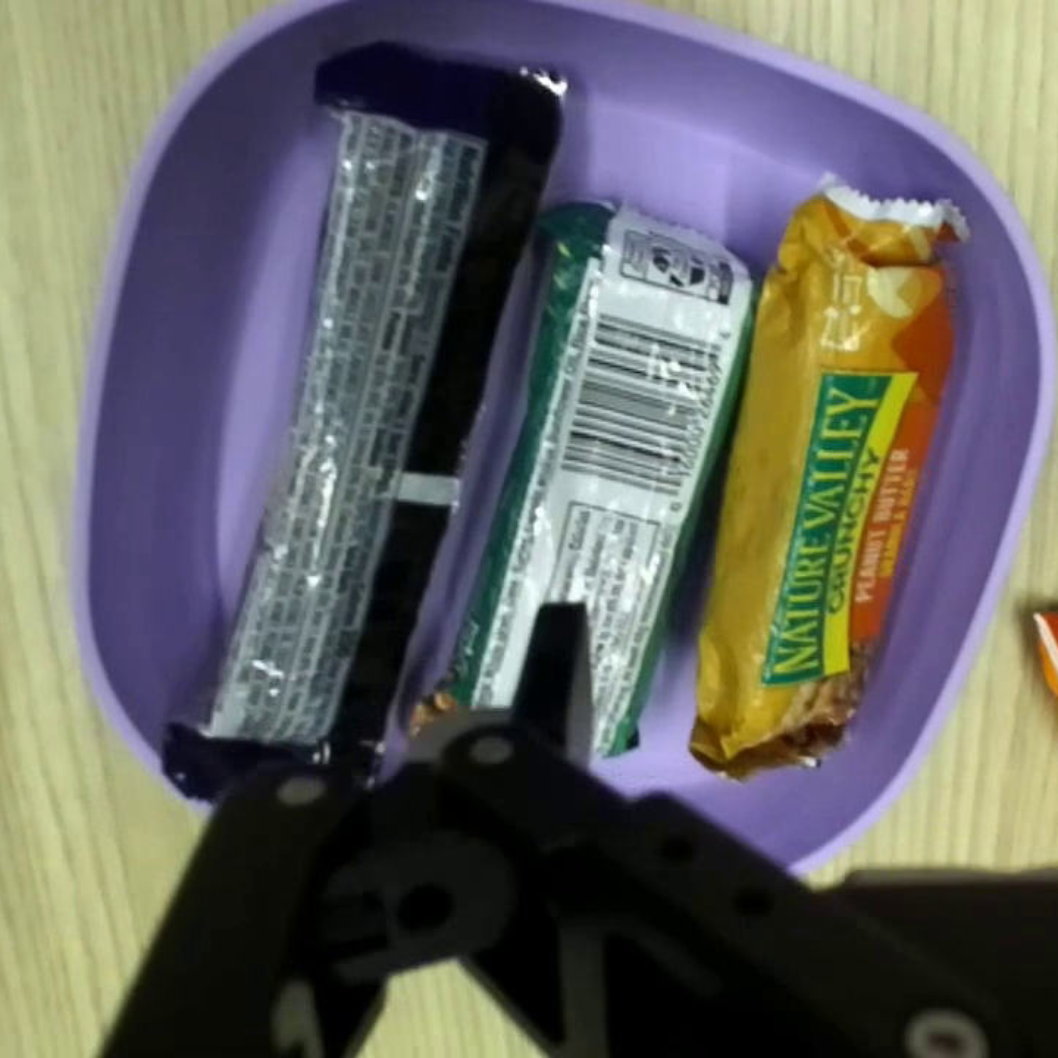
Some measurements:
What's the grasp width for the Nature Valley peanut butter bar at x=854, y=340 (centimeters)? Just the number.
4.1
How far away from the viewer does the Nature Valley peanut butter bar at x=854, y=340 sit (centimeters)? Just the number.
20.0
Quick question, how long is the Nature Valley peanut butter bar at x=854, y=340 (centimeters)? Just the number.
12.0
